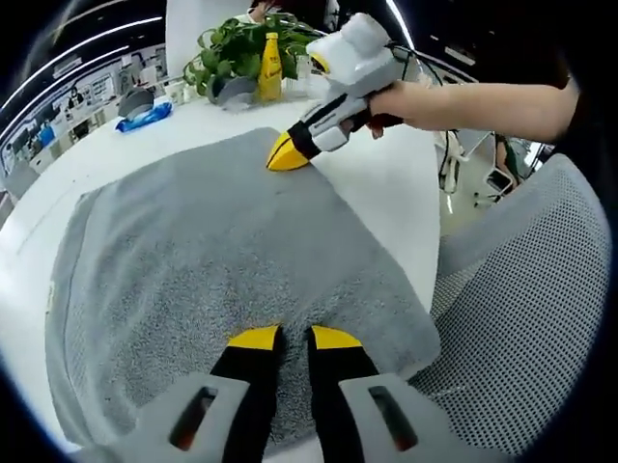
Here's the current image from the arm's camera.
What's nearer the camera in this picture, the spot at (x=461, y=256) or the spot at (x=306, y=109)?
The spot at (x=461, y=256)
What distance is the spot at (x=150, y=192) from the camera at?
189 mm
At what distance from the camera does the spot at (x=275, y=252) appear?
153 mm
Along the optical axis, what's the offset from the spot at (x=155, y=324) to the spot at (x=337, y=92)?
79 mm
For this image, determine the depth of the spot at (x=293, y=227).
170 mm
In three-dimensional space, how far apart are the spot at (x=155, y=324) and the spot at (x=293, y=227)?
133 mm
